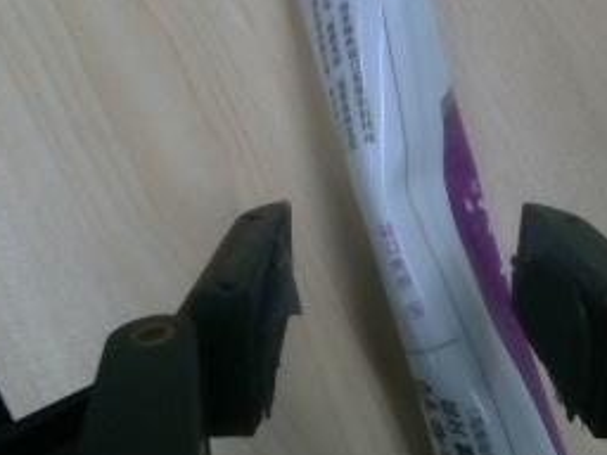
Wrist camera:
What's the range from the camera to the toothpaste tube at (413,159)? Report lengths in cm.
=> It's 11.5 cm away.
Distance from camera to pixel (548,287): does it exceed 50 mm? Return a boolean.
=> True
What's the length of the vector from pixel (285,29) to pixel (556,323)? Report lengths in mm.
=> ~103 mm
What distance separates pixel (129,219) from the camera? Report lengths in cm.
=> It's 14.0 cm away.
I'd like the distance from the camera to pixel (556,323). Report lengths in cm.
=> Its depth is about 8.0 cm.
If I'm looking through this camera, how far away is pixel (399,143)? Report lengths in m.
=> Maybe 0.114 m.
